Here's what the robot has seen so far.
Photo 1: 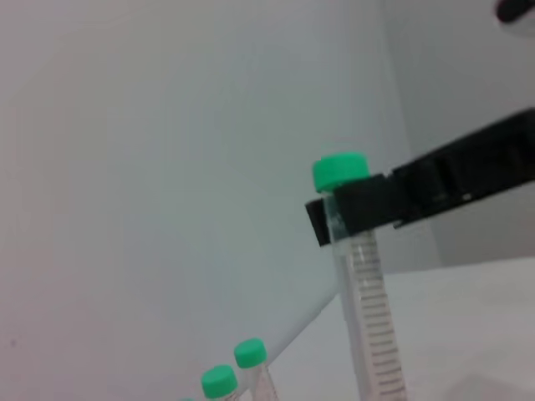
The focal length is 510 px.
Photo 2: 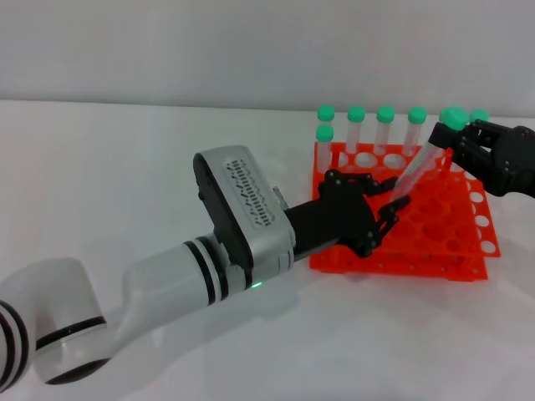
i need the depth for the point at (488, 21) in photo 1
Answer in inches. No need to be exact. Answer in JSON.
{"answer_in": 38}
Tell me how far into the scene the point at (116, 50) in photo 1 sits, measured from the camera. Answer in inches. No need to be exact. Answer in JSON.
{"answer_in": 19}
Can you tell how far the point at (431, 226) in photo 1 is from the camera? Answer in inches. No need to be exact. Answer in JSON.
{"answer_in": 43}
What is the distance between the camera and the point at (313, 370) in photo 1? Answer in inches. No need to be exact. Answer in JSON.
{"answer_in": 21}
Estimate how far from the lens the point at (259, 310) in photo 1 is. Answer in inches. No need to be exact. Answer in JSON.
{"answer_in": 23}
